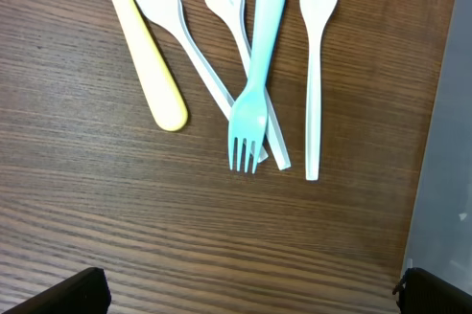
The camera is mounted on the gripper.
To land the fingertips on the blue fork, translate the gripper 0in to the left, 1in up and 5in forward.
